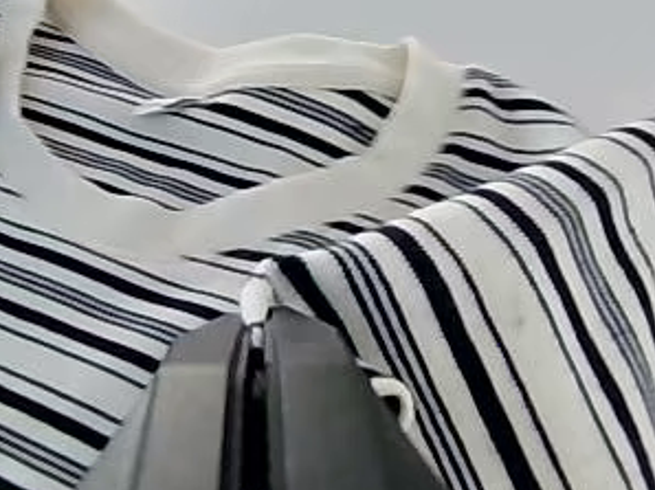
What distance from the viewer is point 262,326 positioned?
0.106m

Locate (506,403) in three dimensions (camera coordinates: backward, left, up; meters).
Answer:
(-0.124, -0.032, -0.029)

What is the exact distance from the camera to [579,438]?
12.4cm

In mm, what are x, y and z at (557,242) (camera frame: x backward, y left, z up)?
(-136, -45, 0)

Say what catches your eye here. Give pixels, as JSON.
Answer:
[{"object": "cream ribbed collar", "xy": [227, 146]}]

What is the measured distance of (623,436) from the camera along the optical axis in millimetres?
125

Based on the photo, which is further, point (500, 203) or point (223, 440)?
point (500, 203)

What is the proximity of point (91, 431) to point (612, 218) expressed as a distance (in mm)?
116

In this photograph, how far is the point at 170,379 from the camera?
77 mm

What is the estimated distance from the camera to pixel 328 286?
0.128 m

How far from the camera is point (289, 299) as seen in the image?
0.129 m

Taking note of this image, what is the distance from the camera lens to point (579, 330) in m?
0.130

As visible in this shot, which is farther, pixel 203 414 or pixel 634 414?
pixel 634 414

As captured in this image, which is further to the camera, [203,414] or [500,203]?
[500,203]

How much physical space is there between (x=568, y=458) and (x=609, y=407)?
13mm

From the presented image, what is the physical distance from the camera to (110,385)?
142mm

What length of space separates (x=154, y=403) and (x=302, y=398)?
0.054 feet
